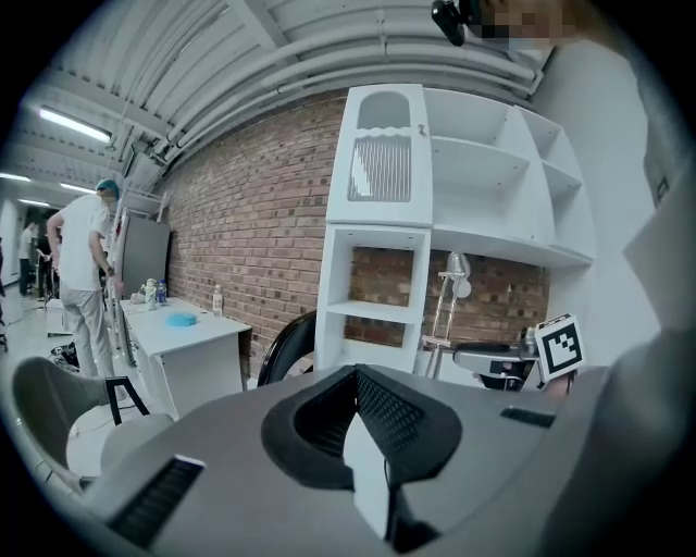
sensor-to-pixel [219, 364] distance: 68.3 cm
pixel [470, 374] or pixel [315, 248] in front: pixel [470, 374]
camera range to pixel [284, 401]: 6.2 cm
